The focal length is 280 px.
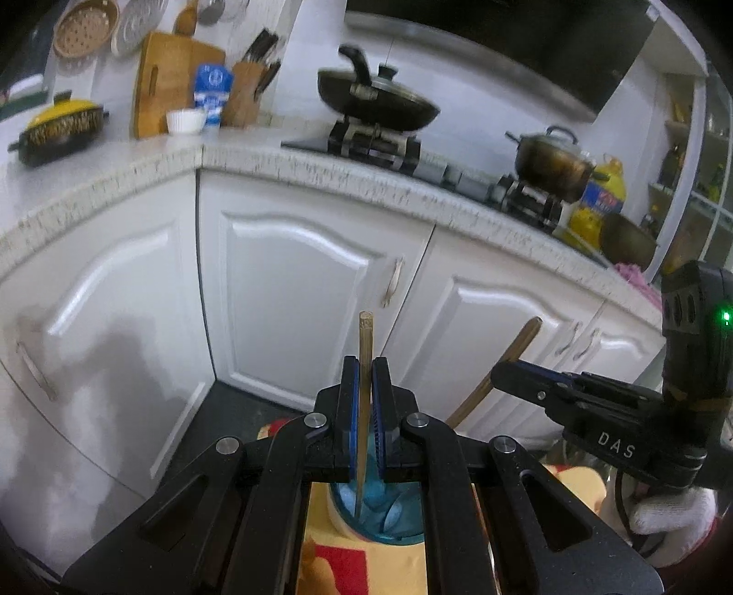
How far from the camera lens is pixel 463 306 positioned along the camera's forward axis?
1.713ft

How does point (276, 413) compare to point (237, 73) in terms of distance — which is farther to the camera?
point (276, 413)

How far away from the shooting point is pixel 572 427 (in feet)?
0.29

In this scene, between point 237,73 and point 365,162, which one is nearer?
point 365,162

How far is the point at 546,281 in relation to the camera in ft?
1.51

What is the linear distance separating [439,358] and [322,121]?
2.775 ft

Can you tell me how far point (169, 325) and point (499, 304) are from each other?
67.1 centimetres

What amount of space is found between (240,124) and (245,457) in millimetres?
867

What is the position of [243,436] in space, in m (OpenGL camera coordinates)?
(-0.355, -0.406, -0.713)

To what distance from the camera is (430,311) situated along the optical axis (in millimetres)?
540

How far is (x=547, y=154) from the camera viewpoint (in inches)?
20.13

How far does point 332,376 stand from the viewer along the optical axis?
2.268ft

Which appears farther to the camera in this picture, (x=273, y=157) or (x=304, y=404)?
(x=304, y=404)

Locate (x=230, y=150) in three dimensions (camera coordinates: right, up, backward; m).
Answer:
(-0.220, 0.249, -0.384)

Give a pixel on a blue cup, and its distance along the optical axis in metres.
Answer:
[388,512], 0.199 metres

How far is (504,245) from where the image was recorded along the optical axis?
417 millimetres

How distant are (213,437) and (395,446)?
83.6 centimetres

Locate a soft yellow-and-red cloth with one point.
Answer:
(348, 566)

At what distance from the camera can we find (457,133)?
2.629ft
